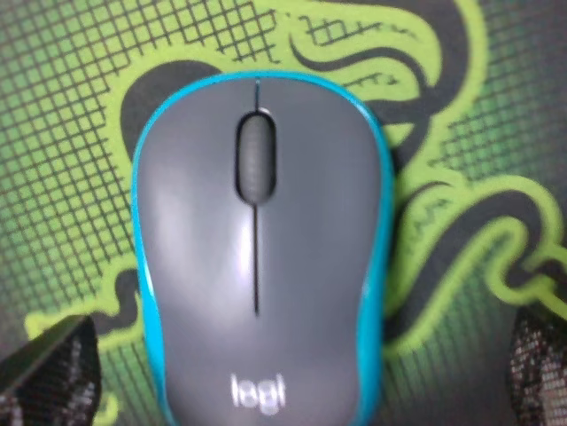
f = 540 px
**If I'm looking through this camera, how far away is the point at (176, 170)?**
about 11.5 centimetres

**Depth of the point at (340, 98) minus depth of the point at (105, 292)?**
about -2.3 centimetres

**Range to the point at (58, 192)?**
about 13.7 centimetres

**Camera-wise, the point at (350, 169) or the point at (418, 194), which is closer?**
the point at (350, 169)

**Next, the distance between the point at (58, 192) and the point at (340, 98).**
about 7.4 centimetres

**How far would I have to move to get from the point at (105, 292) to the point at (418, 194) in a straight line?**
about 8.6 centimetres

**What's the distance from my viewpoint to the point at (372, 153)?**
about 11.9 centimetres

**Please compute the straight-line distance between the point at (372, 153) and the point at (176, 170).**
about 4.3 centimetres

